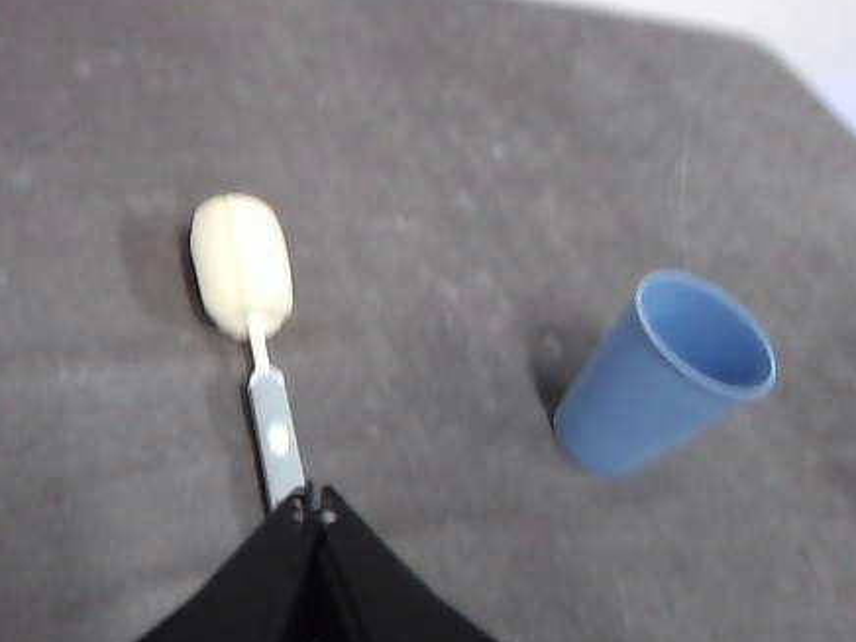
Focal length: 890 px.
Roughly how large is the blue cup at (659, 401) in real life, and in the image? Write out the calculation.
Physical size ≈ 12.2 cm
Endpoints: (611, 473), (730, 298)
Size in pixels = √((730 − 611)² + (473 − 298)²) = 212 px
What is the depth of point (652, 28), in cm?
102.8
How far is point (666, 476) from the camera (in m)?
0.56
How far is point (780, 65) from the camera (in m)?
1.10
